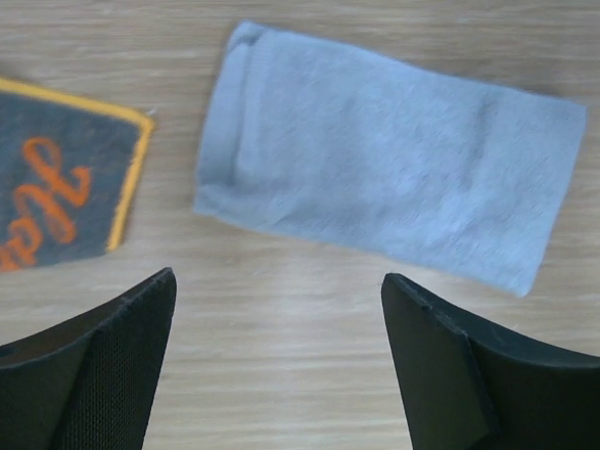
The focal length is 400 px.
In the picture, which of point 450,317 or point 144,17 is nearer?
point 450,317

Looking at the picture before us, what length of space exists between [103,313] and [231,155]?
195 mm

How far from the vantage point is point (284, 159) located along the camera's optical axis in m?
0.271

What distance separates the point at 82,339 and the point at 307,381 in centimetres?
25.6

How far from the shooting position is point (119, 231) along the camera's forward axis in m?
0.281

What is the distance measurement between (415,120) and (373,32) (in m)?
0.069

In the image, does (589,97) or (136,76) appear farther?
(589,97)

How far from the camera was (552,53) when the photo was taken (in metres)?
0.289

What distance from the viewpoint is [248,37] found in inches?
10.72

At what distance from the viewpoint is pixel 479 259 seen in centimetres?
29.3

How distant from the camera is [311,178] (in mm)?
271

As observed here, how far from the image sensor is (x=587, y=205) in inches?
12.06

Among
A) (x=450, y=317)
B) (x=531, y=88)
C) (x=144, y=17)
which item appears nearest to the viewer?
(x=450, y=317)

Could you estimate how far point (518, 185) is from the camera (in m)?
0.281

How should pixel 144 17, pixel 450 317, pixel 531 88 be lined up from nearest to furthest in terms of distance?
pixel 450 317
pixel 144 17
pixel 531 88

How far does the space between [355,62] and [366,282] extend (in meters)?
0.155

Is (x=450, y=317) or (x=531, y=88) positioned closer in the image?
(x=450, y=317)

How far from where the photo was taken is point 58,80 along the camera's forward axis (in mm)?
269

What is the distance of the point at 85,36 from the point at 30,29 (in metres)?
0.036

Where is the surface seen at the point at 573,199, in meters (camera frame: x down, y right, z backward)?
(-0.019, 0.207, -0.305)

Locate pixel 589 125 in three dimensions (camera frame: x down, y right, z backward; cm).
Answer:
(-7.3, 21.3, -29.8)

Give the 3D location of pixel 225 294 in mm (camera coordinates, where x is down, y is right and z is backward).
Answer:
(52, -56, -298)

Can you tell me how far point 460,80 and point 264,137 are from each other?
0.448 feet
